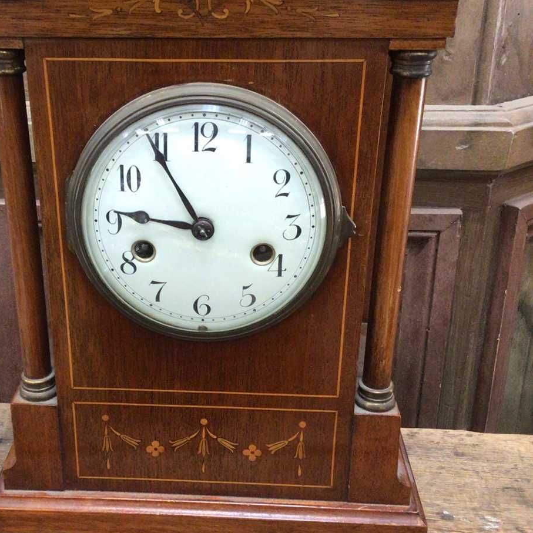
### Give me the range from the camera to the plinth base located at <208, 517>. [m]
0.639 m

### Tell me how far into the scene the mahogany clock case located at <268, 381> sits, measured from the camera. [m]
0.624 m

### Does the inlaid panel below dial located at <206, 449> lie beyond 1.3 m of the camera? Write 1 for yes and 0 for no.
0

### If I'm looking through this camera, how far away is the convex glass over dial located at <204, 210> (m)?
0.584 m

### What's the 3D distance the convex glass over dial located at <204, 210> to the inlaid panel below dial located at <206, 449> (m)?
0.145 m

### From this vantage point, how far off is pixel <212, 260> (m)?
0.596 m

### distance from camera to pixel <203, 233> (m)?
0.585 m

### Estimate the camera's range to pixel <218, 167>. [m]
0.577 m

